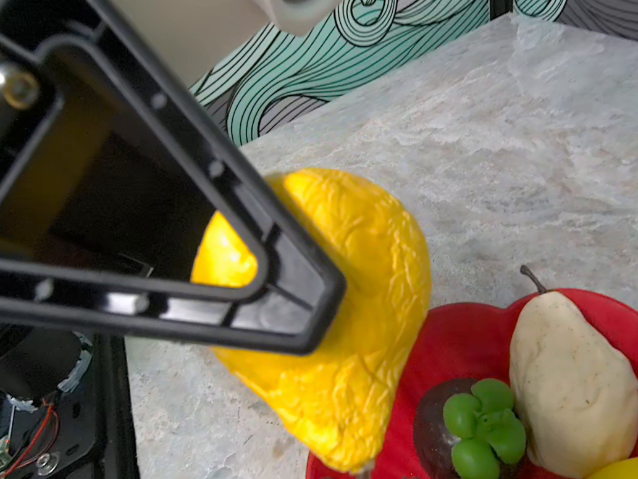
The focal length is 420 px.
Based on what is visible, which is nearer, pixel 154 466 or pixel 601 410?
pixel 601 410

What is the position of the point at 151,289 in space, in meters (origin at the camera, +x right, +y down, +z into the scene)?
(-0.027, 0.008, 0.073)

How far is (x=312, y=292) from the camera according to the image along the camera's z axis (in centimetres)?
7.2

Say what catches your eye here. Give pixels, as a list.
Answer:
- yellow pear (347, 315)

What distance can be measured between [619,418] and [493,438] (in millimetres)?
60

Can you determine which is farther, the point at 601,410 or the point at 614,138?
the point at 614,138

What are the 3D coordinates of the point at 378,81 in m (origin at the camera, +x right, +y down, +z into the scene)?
(0.098, -0.231, 0.663)

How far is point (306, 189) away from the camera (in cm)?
9.1

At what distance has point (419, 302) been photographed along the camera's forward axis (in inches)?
3.69

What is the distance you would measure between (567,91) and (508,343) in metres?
0.39

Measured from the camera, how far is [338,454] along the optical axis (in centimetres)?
8.5

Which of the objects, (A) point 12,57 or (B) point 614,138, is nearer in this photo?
(A) point 12,57

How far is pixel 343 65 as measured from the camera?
69.8 cm

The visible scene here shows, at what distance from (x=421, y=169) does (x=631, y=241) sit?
0.719 feet

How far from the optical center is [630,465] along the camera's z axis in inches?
6.76

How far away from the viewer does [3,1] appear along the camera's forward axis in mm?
74

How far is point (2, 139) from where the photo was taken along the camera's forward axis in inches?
3.15

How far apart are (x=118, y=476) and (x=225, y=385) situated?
0.302 feet
